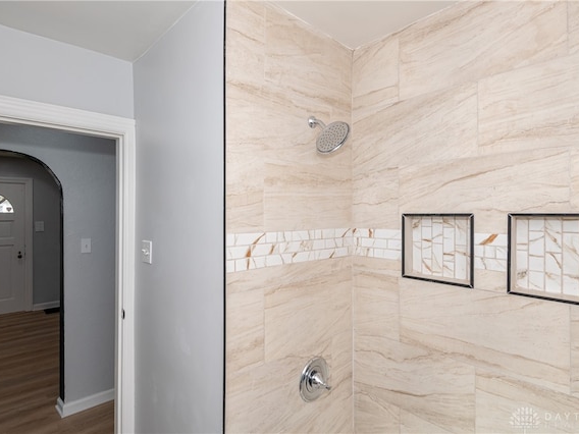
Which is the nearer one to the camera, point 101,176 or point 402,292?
point 402,292

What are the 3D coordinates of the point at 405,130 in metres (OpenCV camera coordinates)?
(0.52, -0.38, 1.53)

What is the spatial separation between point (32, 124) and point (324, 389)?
1.80 metres

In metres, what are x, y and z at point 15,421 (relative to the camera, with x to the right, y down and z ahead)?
(-1.91, 1.42, 2.45)

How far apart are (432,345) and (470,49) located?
3.99 ft

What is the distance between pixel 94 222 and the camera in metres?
2.69

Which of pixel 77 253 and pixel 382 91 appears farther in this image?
pixel 77 253

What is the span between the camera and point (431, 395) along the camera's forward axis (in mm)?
1463

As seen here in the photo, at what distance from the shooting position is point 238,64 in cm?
129

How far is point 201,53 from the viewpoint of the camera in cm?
137

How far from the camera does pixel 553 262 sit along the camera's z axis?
1181 mm

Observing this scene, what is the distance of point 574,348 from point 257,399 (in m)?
1.12

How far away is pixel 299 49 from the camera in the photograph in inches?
59.3

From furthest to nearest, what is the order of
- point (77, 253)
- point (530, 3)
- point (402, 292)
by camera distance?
point (77, 253)
point (402, 292)
point (530, 3)

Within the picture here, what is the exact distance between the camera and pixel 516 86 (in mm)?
1224

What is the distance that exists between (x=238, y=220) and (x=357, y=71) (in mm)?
1022

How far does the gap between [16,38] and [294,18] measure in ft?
3.99

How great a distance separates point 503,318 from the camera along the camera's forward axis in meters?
1.26

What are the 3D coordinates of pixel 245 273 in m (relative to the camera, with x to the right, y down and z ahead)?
(-0.17, 0.21, 1.32)

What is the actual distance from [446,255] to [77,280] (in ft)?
8.29

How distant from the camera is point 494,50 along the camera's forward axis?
1277 mm

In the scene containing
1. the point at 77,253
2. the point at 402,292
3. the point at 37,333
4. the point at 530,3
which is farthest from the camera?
the point at 37,333

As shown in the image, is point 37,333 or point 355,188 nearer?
point 355,188
